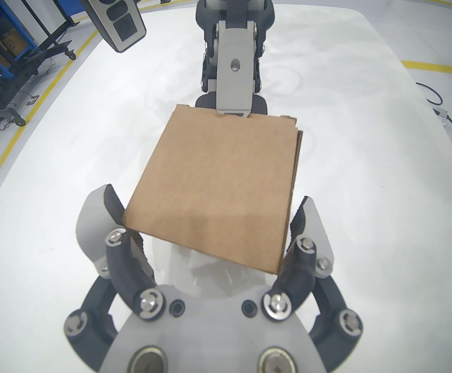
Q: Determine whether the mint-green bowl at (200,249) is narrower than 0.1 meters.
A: I don't see the mint-green bowl anywhere in the frame.
